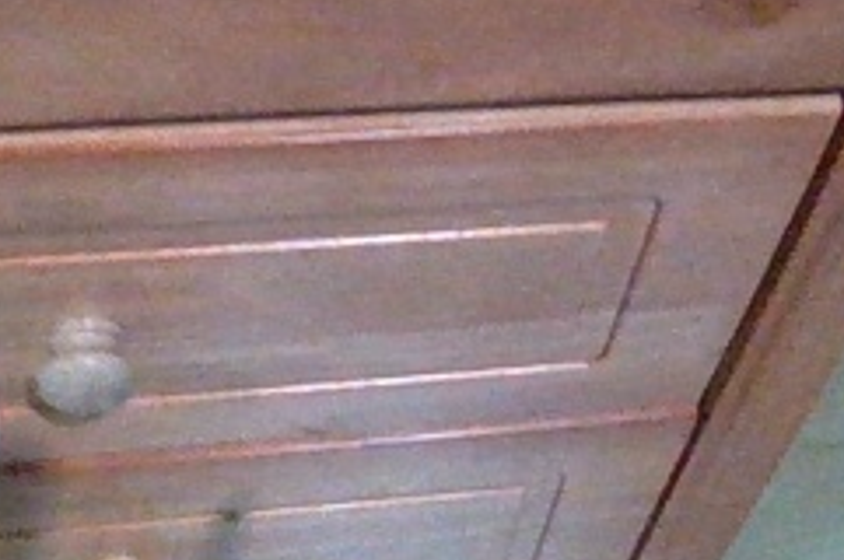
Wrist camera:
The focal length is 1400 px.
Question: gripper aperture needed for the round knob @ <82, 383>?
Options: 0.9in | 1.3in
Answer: 0.9in

